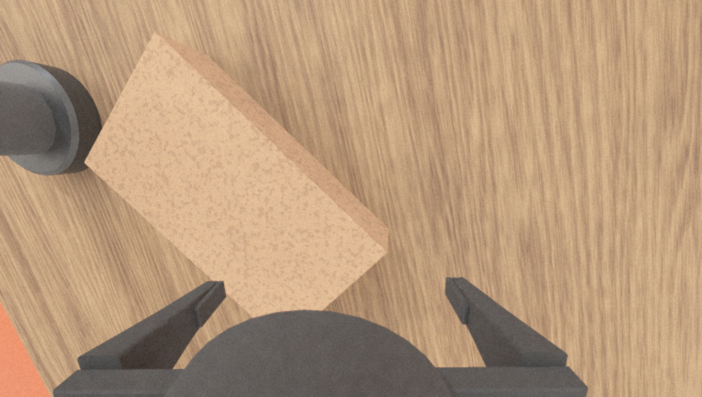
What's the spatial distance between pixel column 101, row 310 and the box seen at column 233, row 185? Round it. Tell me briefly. Approximately 10 in.
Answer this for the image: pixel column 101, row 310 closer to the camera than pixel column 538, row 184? No.
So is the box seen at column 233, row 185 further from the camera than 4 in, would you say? Yes.
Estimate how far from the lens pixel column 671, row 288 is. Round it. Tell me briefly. Around 7 in.
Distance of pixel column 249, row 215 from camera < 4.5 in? No.
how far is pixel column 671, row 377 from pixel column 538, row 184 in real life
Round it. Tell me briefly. 7 in or so.
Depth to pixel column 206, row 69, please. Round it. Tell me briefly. Estimated at 6 in.
